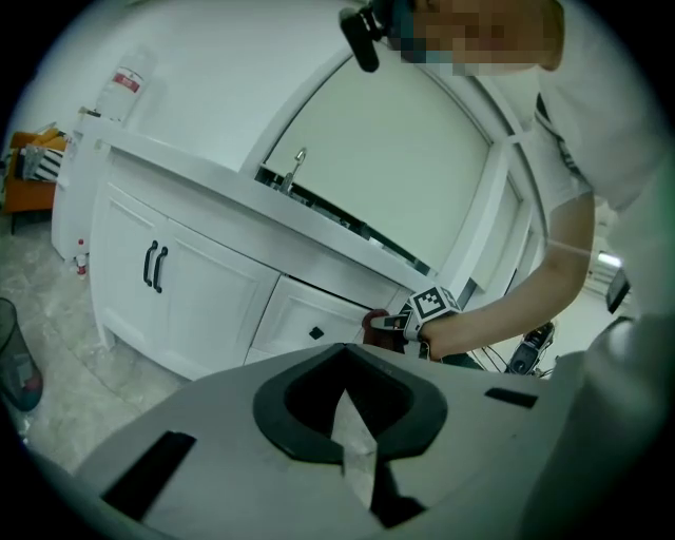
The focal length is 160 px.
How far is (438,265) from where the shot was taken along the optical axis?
1.235m

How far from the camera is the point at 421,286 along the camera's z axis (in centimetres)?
37.9

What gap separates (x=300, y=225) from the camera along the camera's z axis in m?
0.270

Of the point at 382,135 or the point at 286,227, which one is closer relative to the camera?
the point at 286,227

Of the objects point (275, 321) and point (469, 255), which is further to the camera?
point (469, 255)

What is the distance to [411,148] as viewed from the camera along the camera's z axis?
91.4 cm

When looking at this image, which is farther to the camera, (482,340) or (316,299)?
(316,299)

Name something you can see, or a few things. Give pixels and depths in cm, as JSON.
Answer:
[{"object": "cloth", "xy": [375, 338], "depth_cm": 36.5}]

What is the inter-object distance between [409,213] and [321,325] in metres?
0.999

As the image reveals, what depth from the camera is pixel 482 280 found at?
146.1 cm

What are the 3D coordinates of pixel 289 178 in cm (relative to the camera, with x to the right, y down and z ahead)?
(-20.2, -35.6, 56.5)

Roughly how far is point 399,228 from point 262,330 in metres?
1.017

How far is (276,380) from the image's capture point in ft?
0.202

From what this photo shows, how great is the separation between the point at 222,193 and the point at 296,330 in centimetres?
33.8

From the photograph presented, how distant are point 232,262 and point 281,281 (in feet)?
0.363

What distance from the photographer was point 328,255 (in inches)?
13.39

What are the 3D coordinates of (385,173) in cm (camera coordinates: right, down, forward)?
(29.1, -62.2, 92.8)

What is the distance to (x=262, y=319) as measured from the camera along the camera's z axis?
1.134 ft
